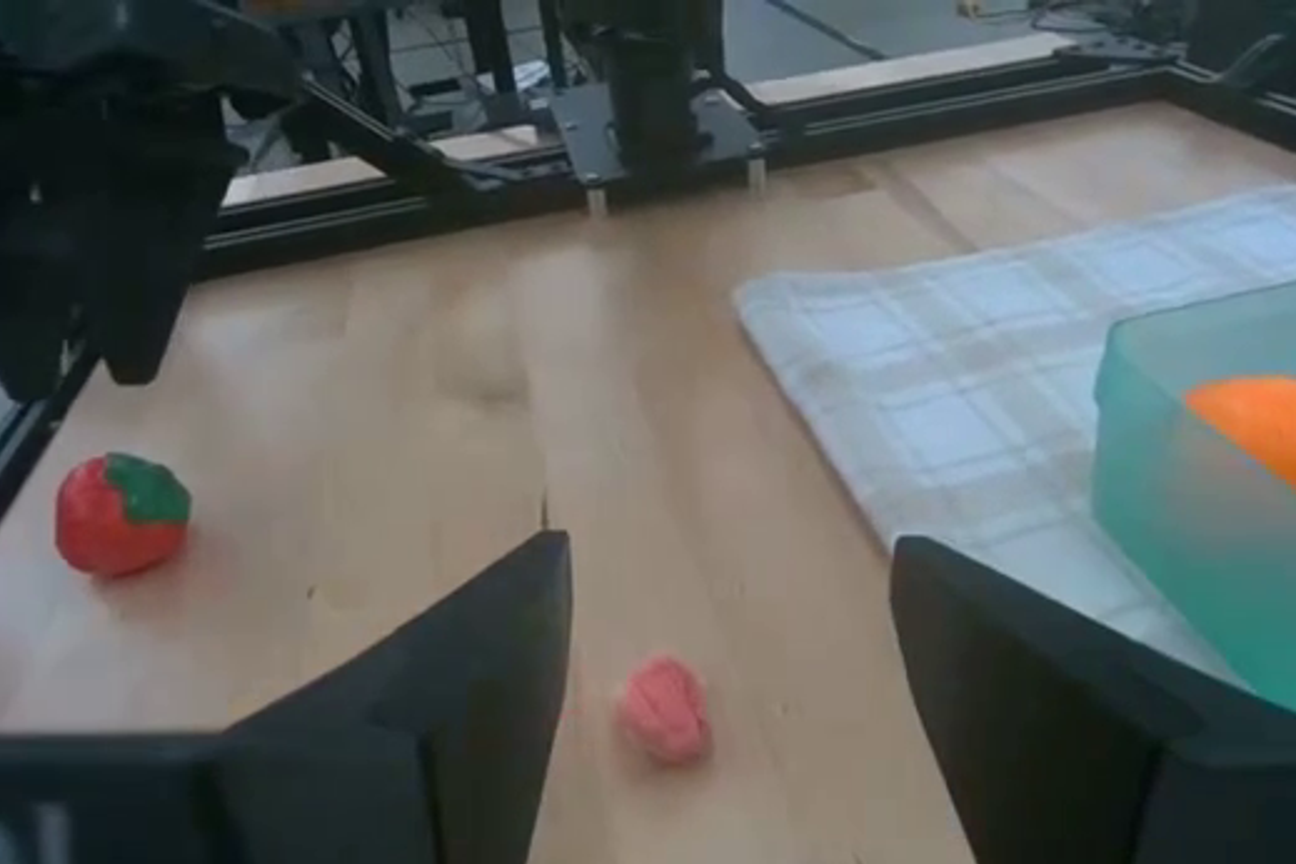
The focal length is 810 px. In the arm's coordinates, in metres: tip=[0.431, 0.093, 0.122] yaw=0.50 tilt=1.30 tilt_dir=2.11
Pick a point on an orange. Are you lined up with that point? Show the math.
Orange: at (1279, 438)
Where the gripper would land if it went straight down: below the image
Error right in the image ≈ 0.156 m
Error up in the image ≈ 0.110 m
Image right, in the arm's axes = (cos(yaw), sin(yaw)) = (cos(0.50), sin(0.50)) = (0.878, 0.479)
Image up, in the arm's axes = (-sin(yaw), cos(yaw)) = (-0.479, 0.878)
Move = error right × image right + error up × image up = 0.156 × (0.878, 0.479) + 0.110 × (-0.479, 0.878) = (0.084, 0.171) m
New position = tip + move = (0.431, 0.093) + (0.084, 0.171) = (0.515, 0.264) m
Length of the move = √(0.084² + 0.171²) = 0.191 m
Lined up (within 0.02 m)? 0.191 ≥ 0.02, so no
